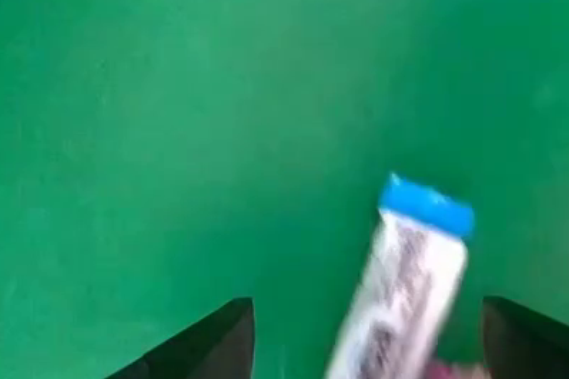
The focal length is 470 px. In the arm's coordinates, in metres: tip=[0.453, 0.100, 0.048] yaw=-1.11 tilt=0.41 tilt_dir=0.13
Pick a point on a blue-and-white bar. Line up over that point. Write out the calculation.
Blue-and-white bar: at (387, 319)
Spot straight below the gripper: (343, 298)
Error right in the picture ≈ 0.013 m
Error up in the picture ≈ -0.006 m
Picture right, in the arm's axes = (cos(yaw), sin(yaw)) = (cos(-1.11), sin(-1.11)) = (0.445, -0.896)
Picture up, in the arm's axes = (-sin(yaw), cos(yaw)) = (0.896, 0.445)
Move = error right · picture right + error up · picture up = 0.013 · (0.445, -0.896) + (-0.006) · (0.896, 0.445) = (0.000, -0.014) m
New position = tip + move = (0.453, 0.100) + (0.000, -0.014) = (0.453, 0.086) m
Length of the move = √(0.000² + (-0.014)²) = 0.014 m
Lined up already (within 0.02 m)? 0.014 < 0.02, so yes
